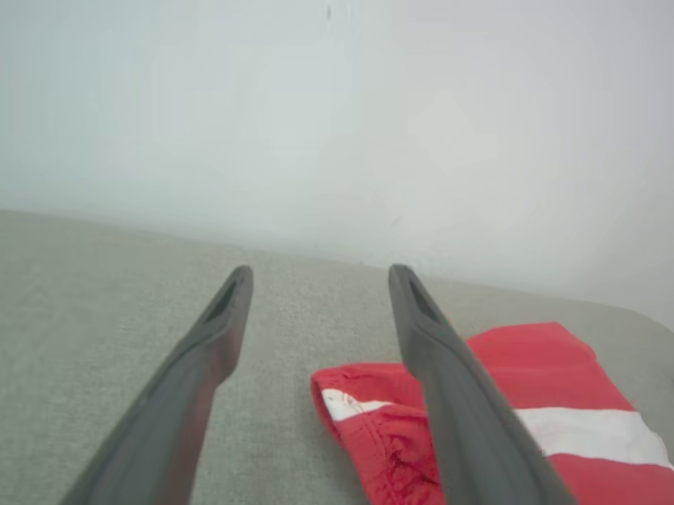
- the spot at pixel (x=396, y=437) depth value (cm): 17.6
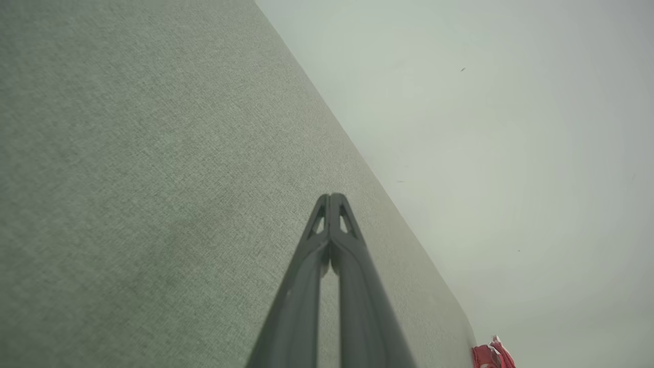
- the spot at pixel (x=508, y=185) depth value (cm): 63.4
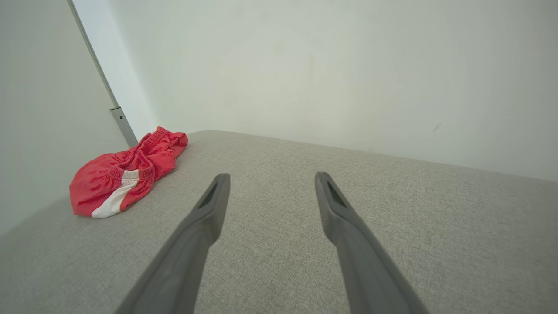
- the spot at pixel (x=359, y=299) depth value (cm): 6.1
